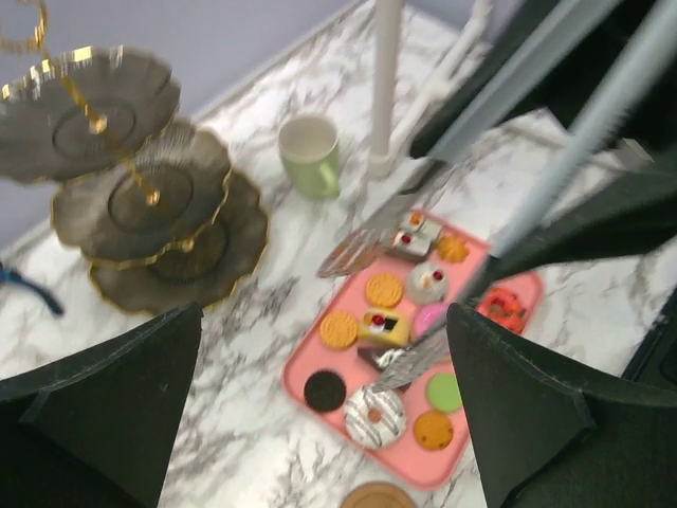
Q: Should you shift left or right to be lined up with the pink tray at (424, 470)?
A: Right, no doubt.
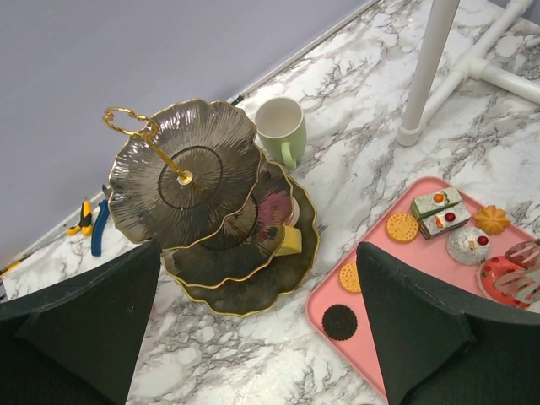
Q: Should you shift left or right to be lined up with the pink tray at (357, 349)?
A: Right, no doubt.
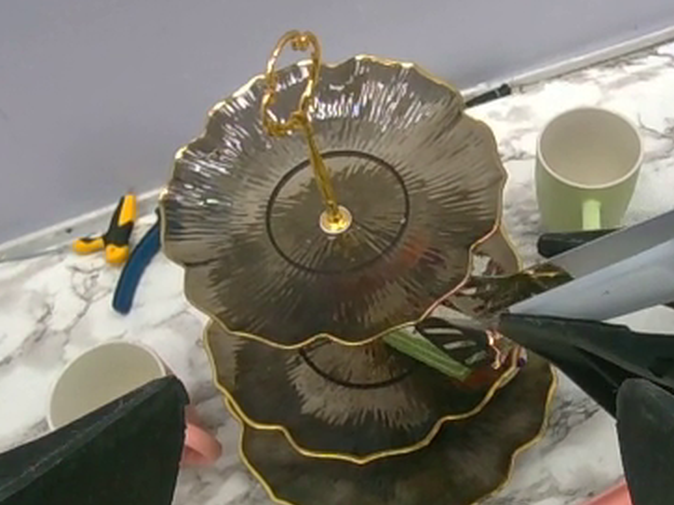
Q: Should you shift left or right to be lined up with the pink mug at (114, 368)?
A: Left, no doubt.
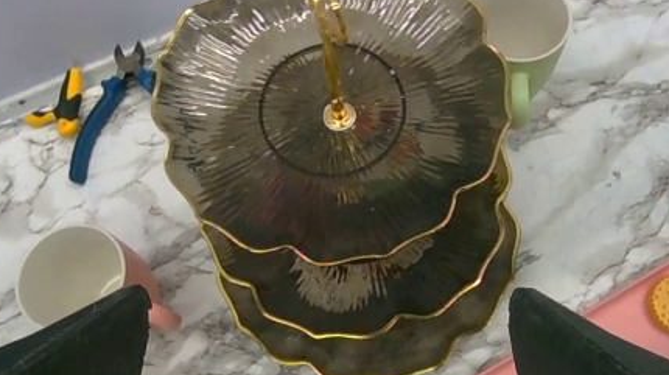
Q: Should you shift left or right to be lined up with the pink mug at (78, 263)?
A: Left, no doubt.
